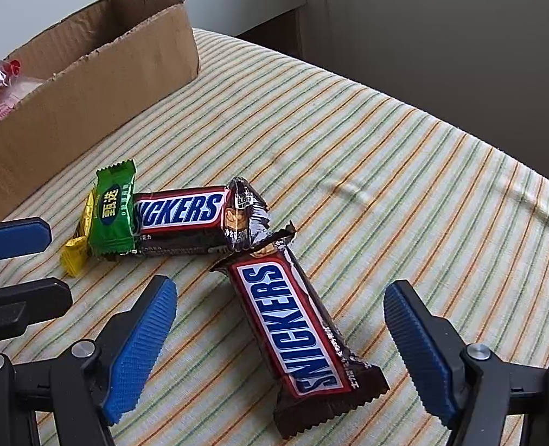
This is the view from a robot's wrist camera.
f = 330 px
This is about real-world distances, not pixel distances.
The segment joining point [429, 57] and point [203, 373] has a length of twenty-four inches.
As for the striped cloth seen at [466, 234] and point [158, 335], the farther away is the striped cloth seen at [466, 234].
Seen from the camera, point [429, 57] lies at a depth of twenty inches.
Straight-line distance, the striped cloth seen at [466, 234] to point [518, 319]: two inches.
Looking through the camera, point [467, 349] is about three inches away.
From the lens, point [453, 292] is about five inches away.
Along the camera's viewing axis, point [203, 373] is five inches out.
